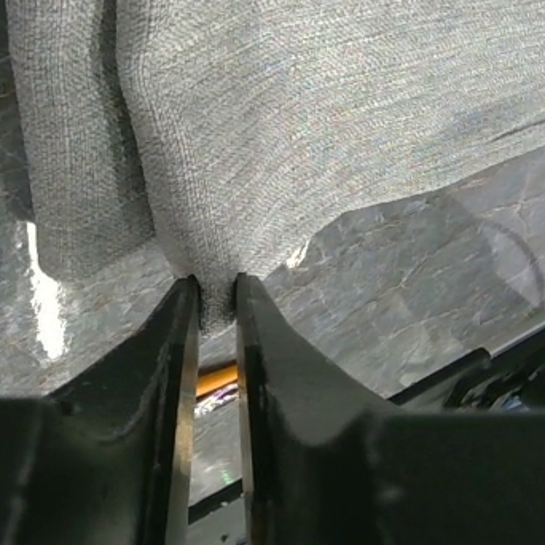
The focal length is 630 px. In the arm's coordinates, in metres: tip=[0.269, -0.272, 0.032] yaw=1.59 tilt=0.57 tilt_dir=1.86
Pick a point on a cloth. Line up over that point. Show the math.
Cloth: at (279, 31)
Going straight down, the gripper lands at: (215, 291)
Error right in the image ≈ 0.030 m
Error up in the image ≈ 0.050 m
Image right, in the arm's axes = (cos(yaw), sin(yaw)) = (cos(1.59), sin(1.59)) = (-0.019, 1.000)
Image up, in the arm's axes = (-sin(yaw), cos(yaw)) = (-1.000, -0.019)
Move = error right × image right + error up × image up = 0.030 × (-0.019, 1.000) + 0.050 × (-1.000, -0.019) = (-0.051, 0.029) m
Goal = tip + move = (0.269, -0.272) + (-0.051, 0.029) = (0.218, -0.243) m
Distance to move = √((-0.051)² + 0.029²) = 0.059 m
Lined up before the move (within 0.02 m)? 0.059 ≥ 0.02, so no
